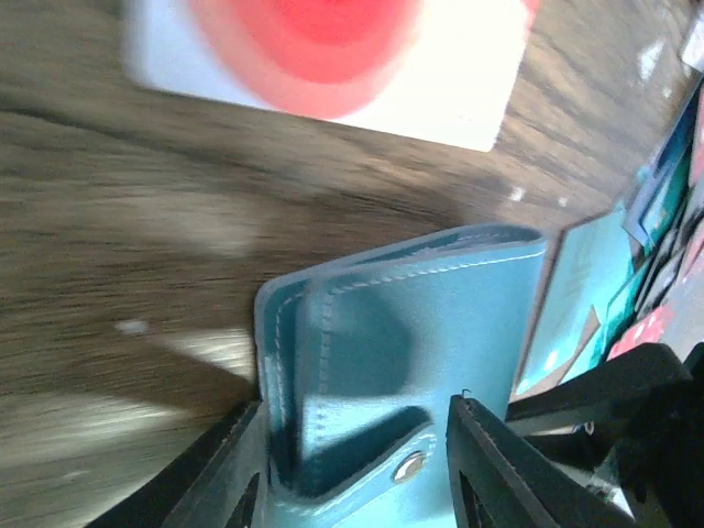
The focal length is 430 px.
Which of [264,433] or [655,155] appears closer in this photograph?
[264,433]

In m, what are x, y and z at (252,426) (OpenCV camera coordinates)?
(-0.020, 0.031, 0.084)

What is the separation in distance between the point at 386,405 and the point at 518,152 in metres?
0.08

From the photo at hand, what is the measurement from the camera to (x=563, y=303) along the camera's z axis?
193mm

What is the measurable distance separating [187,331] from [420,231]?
6.0 cm

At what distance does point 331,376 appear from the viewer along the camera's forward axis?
8.7 cm

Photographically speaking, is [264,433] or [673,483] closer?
[264,433]

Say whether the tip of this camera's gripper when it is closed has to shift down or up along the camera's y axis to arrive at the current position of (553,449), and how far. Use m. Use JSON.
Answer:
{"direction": "down", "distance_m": 0.037}

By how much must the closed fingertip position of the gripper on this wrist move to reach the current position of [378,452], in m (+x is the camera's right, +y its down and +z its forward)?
(0.005, 0.010, 0.008)

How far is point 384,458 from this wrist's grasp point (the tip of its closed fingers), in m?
0.01

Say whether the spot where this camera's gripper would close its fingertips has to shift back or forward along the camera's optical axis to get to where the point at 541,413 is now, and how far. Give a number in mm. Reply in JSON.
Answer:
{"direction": "forward", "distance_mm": 52}

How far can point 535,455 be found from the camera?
0.217ft

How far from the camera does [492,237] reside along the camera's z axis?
0.369 feet

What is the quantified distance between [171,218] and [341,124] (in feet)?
0.12

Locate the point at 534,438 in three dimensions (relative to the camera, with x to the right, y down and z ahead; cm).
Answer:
(7.0, 6.8, 17.0)

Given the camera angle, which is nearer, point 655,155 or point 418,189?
point 418,189

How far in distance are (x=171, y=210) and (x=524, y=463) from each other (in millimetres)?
67

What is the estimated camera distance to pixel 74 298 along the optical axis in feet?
0.21

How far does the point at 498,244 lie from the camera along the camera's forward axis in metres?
0.10

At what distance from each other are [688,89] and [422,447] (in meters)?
0.20

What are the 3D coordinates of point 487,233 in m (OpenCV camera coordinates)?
(0.035, -0.009, 0.113)

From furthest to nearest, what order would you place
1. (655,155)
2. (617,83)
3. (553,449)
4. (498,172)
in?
(655,155), (553,449), (617,83), (498,172)

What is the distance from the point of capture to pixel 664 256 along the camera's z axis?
0.26 meters

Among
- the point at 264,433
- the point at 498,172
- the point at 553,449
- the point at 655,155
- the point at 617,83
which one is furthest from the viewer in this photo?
the point at 655,155

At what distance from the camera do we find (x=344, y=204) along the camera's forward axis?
90 mm

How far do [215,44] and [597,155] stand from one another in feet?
0.48

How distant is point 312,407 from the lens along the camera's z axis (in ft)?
0.29
